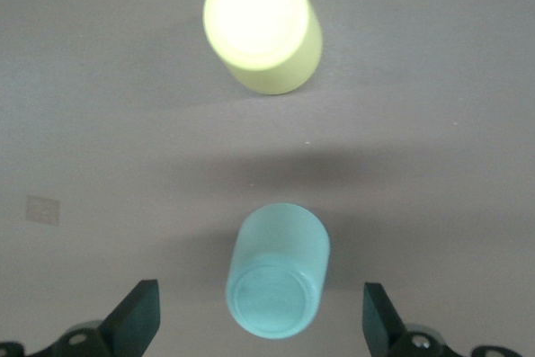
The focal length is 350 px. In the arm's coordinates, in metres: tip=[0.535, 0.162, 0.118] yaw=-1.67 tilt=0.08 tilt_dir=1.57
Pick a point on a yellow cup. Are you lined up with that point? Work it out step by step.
Yellow cup: at (260, 19)
Going straight down, the gripper lands at: (272, 260)
Error right in the image ~ -0.003 m
Error up in the image ~ 0.132 m
Image right, in the arm's axes = (cos(yaw), sin(yaw)) = (cos(-1.67), sin(-1.67)) = (-0.099, -0.995)
Image up, in the arm's axes = (-sin(yaw), cos(yaw)) = (0.995, -0.099)
Move = error right * image right + error up * image up = -0.003 * (-0.099, -0.995) + 0.132 * (0.995, -0.099) = (0.132, -0.010) m
Target = tip + move = (0.535, 0.162) + (0.132, -0.010) = (0.667, 0.152) m
Distance to move = sqrt(0.132**2 + (-0.010)**2) = 0.132 m
Lined up (within 0.02 m)? 0.132 >= 0.02, so no
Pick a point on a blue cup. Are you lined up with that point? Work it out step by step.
Blue cup: at (278, 270)
Going straight down, the gripper lands at: (272, 260)
Error right in the image ~ 0.003 m
Error up in the image ~ -0.005 m
Image right, in the arm's axes = (cos(yaw), sin(yaw)) = (cos(-1.67), sin(-1.67)) = (-0.099, -0.995)
Image up, in the arm's axes = (-sin(yaw), cos(yaw)) = (0.995, -0.099)
Move = error right * image right + error up * image up = 0.003 * (-0.099, -0.995) + (-0.005) * (0.995, -0.099) = (-0.005, -0.002) m
Target = tip + move = (0.535, 0.162) + (-0.005, -0.002) = (0.530, 0.160) m
Distance to move = sqrt((-0.005)**2 + (-0.002)**2) = 0.005 m
Lined up (within 0.02 m)? 0.005 < 0.02, so yes
